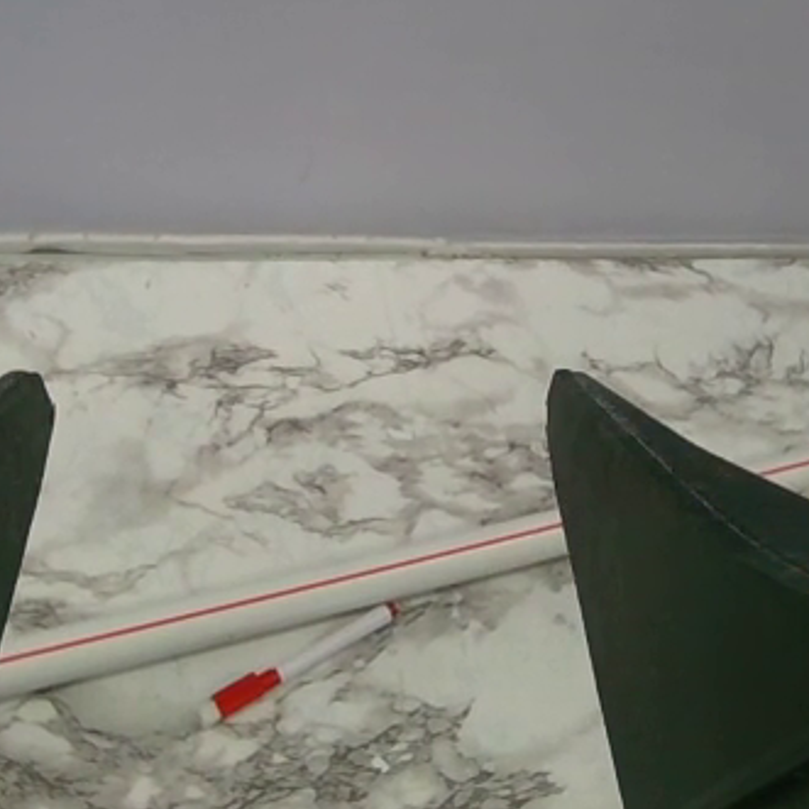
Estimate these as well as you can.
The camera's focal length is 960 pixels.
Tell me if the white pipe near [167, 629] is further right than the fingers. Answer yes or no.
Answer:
No.
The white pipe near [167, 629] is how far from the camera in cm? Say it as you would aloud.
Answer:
Forty-seven centimetres.
